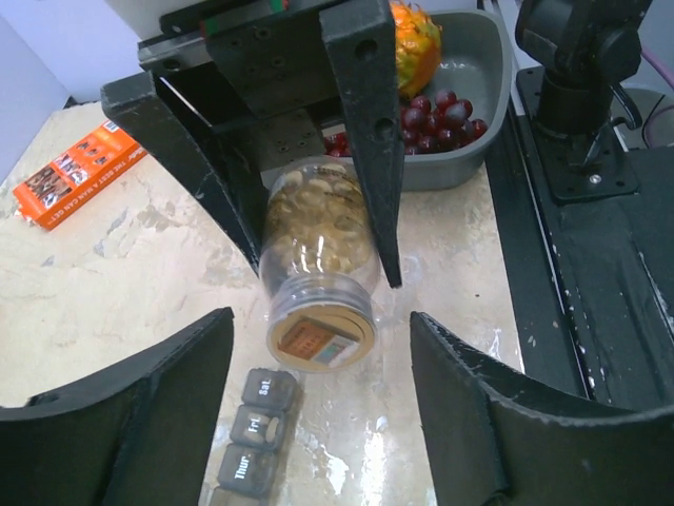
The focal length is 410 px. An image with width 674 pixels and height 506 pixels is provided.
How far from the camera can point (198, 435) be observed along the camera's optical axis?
11.1 cm

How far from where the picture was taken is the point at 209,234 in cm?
46.0

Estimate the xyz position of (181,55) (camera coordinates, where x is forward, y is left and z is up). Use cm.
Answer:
(14.1, 5.6, 7.0)

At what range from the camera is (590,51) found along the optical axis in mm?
310

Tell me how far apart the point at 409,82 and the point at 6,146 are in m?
0.636

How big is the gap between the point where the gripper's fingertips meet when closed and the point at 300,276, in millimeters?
19

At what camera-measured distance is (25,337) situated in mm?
438

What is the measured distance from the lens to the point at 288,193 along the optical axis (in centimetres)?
18.7

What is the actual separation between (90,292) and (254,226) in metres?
0.365

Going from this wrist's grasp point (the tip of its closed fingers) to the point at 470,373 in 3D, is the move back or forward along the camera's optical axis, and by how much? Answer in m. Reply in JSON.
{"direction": "back", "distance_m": 0.057}

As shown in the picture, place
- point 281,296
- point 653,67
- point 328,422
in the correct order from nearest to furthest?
point 281,296, point 328,422, point 653,67

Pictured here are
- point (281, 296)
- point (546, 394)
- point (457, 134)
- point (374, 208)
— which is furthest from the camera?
point (457, 134)

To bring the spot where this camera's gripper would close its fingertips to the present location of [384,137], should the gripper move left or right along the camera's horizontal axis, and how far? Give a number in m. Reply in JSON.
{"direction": "right", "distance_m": 0.024}

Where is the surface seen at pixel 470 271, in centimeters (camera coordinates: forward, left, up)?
(36.0, -11.1, -1.3)

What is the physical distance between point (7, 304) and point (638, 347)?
0.631 meters

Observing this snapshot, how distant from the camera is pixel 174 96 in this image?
149 millimetres

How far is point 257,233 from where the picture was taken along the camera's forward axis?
0.185 m

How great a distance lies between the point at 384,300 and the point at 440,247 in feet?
0.242

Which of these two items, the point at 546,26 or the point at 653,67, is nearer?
the point at 546,26

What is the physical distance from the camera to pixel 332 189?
0.599 ft

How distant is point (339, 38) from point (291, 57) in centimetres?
2.7

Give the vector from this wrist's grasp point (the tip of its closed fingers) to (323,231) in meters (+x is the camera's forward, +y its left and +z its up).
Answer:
(0.014, 0.000, 0.034)

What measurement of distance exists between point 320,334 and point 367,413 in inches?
7.66

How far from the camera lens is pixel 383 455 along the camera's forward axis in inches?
11.55

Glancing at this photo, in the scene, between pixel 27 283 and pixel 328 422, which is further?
pixel 27 283

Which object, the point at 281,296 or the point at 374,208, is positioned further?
the point at 374,208

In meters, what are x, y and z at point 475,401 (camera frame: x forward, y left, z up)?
(0.080, -0.026, -0.028)
